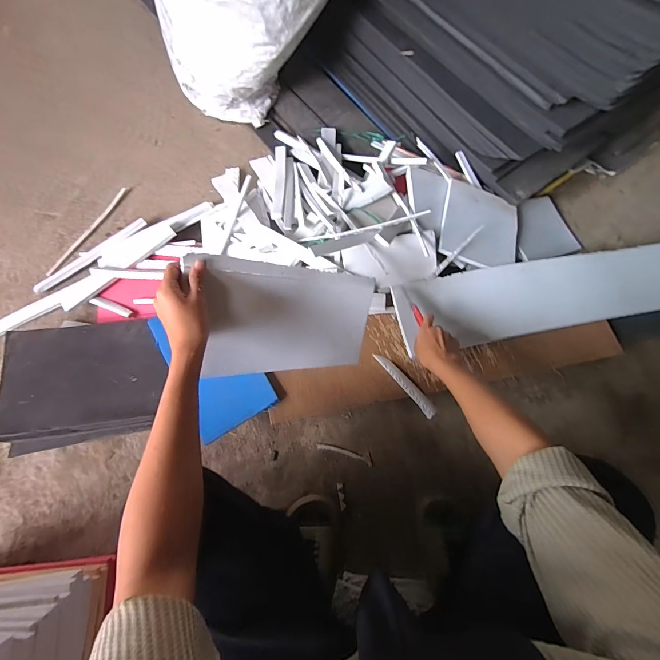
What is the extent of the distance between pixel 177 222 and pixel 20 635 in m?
0.722

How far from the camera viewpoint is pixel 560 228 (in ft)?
2.764

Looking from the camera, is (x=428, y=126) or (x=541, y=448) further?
(x=428, y=126)

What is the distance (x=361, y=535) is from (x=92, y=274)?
2.553 feet

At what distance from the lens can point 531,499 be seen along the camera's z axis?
306mm

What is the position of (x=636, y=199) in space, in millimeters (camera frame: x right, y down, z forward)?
(794, -338, 889)

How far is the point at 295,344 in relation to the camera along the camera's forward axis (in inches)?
20.85

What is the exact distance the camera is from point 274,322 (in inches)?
19.85

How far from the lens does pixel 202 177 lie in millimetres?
909

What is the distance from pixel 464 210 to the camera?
0.730m

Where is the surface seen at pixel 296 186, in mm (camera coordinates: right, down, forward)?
(-80, -342, 818)

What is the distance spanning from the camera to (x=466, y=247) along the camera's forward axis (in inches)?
27.71

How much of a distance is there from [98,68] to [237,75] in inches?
23.13

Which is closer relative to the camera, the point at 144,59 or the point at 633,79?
the point at 633,79

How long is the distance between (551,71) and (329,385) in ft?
2.176

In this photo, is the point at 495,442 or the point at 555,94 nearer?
the point at 495,442

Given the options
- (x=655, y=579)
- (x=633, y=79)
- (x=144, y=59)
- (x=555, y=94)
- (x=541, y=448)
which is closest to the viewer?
(x=655, y=579)

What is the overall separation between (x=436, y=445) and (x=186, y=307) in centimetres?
54.8

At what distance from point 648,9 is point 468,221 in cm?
35.3

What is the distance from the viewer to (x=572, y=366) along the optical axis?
73.3cm

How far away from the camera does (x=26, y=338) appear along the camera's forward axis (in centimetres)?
66.9

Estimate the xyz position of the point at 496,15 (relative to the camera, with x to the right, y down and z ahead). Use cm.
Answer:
(29.3, -55.4, 60.5)

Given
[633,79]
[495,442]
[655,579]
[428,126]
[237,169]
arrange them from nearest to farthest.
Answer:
[655,579] < [495,442] < [633,79] < [428,126] < [237,169]
